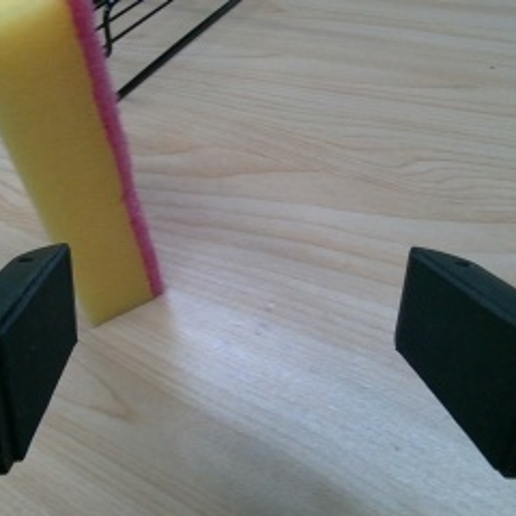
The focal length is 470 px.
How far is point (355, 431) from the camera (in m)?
0.139
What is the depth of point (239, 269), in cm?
18.3
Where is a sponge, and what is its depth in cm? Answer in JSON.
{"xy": [26, 41], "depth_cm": 9.8}
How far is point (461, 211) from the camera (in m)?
0.191
